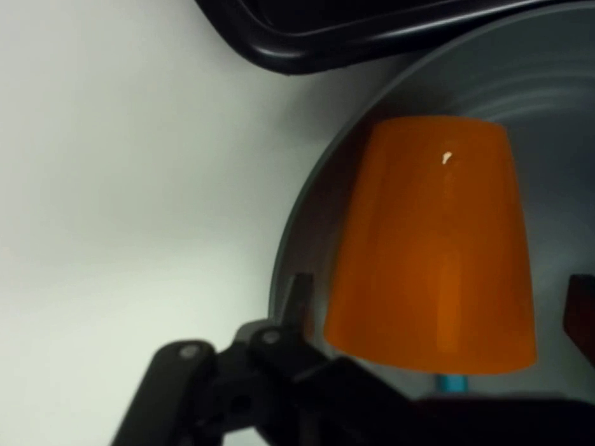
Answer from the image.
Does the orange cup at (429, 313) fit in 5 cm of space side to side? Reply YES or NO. NO
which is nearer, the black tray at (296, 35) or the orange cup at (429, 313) the orange cup
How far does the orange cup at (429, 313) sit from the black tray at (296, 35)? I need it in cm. 10.9 cm
